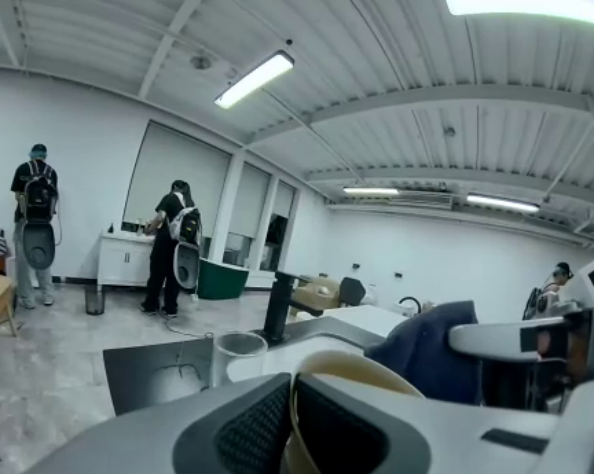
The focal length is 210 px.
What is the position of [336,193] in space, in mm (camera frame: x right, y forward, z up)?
(1025, 5480, 1167)

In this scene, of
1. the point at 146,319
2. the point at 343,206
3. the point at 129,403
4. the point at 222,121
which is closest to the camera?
the point at 129,403

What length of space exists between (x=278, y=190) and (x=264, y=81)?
305.8 cm

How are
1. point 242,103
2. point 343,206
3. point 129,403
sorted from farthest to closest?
point 343,206 > point 242,103 > point 129,403

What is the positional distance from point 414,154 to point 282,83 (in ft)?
7.354

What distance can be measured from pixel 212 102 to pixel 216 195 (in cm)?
159.8

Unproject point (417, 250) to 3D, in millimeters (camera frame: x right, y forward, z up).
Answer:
(2669, 4298, -239)

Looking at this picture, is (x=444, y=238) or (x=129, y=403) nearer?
(x=129, y=403)

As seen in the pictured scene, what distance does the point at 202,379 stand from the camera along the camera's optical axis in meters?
0.275

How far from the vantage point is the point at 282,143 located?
12.431 ft

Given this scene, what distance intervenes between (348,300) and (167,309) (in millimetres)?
2640

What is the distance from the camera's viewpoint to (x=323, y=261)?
566.9 centimetres

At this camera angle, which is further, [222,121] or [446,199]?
[446,199]

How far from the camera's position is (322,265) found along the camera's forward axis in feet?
18.640

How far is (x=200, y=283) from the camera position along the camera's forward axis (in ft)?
9.322

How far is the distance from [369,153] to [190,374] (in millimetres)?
3908

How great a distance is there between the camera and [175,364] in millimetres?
289

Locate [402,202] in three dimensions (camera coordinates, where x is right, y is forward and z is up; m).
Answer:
(2.314, 4.411, 0.807)

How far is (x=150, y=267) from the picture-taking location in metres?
1.958

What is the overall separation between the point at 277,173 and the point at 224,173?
1.245 m

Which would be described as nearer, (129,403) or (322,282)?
(129,403)

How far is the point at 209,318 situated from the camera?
2.265 metres

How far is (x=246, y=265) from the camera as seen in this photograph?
14.718 feet
